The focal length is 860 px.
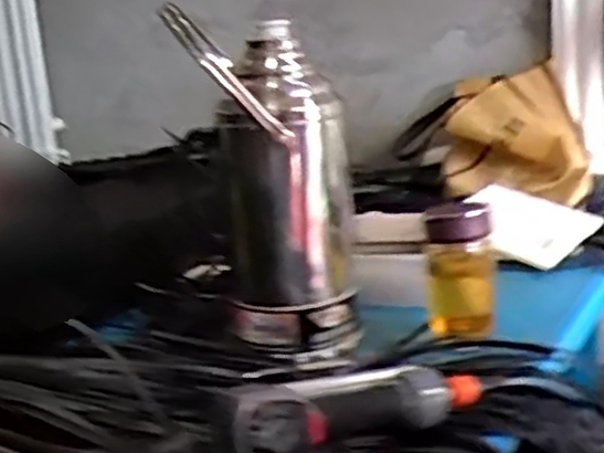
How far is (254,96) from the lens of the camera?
0.927 metres

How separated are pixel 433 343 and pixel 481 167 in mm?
540

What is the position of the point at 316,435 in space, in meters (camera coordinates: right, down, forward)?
(0.011, 0.166, 0.683)

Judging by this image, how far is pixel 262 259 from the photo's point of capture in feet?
3.266

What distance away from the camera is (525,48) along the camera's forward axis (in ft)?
5.029

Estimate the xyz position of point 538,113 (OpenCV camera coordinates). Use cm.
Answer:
(37.3, -17.8, 134.7)

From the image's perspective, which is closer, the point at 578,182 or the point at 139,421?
the point at 139,421

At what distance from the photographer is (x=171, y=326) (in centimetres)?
106.4

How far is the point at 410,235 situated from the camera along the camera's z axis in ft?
4.032

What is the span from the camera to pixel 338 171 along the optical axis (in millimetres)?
971

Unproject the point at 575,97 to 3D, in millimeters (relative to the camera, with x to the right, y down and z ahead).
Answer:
(460, -216, 1433)

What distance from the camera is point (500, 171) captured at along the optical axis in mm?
1409

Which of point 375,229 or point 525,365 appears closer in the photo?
point 525,365

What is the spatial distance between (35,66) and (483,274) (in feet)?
4.182

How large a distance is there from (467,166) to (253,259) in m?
0.580

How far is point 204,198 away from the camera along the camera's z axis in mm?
1266

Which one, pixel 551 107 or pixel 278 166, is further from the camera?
pixel 551 107

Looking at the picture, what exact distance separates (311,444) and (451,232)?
0.343 m

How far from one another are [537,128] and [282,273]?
54.3 centimetres

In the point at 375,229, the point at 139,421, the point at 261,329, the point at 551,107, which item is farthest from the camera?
the point at 551,107

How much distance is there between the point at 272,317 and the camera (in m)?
0.969

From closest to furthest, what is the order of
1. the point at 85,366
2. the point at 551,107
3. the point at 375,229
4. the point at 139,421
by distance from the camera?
the point at 139,421
the point at 85,366
the point at 375,229
the point at 551,107

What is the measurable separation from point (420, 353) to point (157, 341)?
0.997ft
